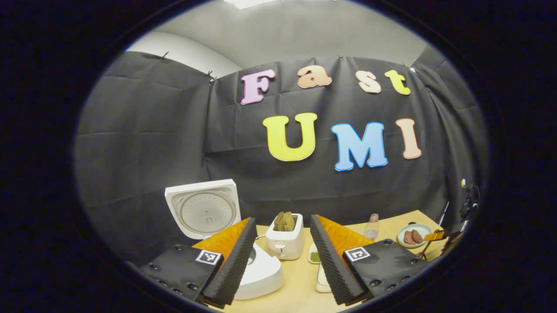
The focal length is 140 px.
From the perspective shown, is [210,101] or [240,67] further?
[240,67]

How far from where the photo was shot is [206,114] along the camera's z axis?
40.04 inches

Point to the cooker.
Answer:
(261, 274)

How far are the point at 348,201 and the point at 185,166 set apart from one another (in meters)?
1.120

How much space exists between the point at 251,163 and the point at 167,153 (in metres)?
0.594

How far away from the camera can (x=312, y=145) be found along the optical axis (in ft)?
2.701

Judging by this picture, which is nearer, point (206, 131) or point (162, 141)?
point (162, 141)

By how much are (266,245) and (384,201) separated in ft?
2.584

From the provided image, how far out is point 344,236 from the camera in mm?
96

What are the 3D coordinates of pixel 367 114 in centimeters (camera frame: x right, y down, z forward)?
(57.4, -32.5, 72.0)

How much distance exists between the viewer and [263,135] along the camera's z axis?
905 mm

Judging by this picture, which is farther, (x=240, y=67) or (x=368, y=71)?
(x=240, y=67)

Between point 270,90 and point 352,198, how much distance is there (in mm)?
1021

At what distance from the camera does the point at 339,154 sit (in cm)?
78.3

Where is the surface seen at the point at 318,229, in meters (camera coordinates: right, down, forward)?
(0.039, 0.080, 0.117)

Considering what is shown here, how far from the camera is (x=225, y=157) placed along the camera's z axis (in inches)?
37.89

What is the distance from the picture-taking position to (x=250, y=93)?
956 mm

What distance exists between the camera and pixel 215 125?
3.293 ft
